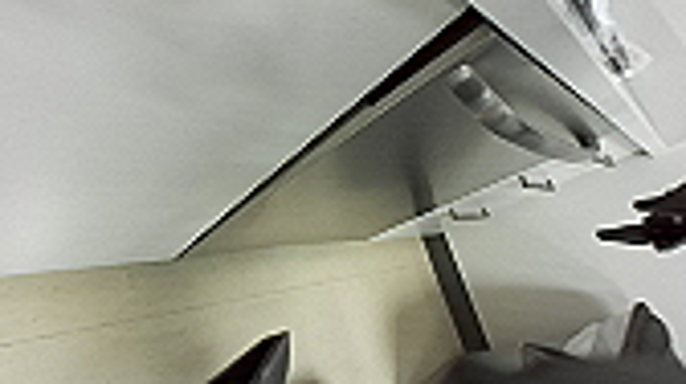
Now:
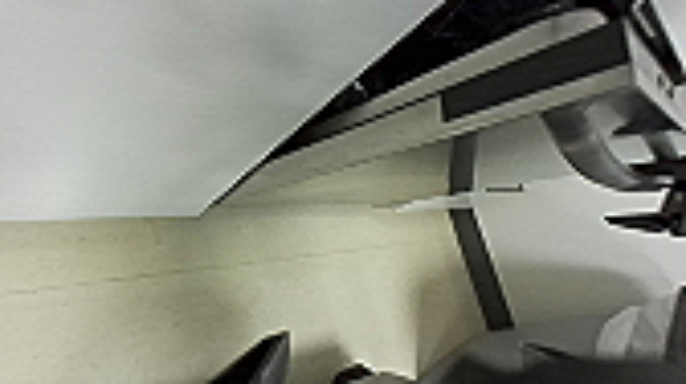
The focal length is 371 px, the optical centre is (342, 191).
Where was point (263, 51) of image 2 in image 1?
[223, 127]
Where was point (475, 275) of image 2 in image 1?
[450, 299]
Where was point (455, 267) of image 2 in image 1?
[431, 292]
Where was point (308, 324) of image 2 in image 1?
hidden
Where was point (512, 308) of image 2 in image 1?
[487, 332]
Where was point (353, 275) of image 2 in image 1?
[329, 307]
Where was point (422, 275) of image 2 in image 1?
[398, 302]
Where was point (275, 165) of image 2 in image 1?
[244, 212]
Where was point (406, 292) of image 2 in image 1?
[382, 320]
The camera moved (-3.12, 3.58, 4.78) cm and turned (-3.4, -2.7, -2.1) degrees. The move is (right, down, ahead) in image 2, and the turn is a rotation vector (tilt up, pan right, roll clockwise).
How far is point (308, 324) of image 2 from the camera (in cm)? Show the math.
In image 1: hidden, so can't triangulate
Estimated depth ≈ 96.2 cm
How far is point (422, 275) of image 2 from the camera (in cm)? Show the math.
In image 1: (398, 302)
Lens distortion: small
Without the rotation = (398, 302) rotated by (3.4, 2.7, 2.1) degrees = (411, 281)
Shift in x = 411 − 422 = -11 px
Pixels from centre = 411 − 342 = 69 px
Depth = (focal length × move right − pixels from centre × move ahead) / shift = (371 × (-3.12) − 69 × 4.78) / (-11) = (-1157.52 − 329.82) / (-11) = -1487.34 / (-11) = 135.2 cm
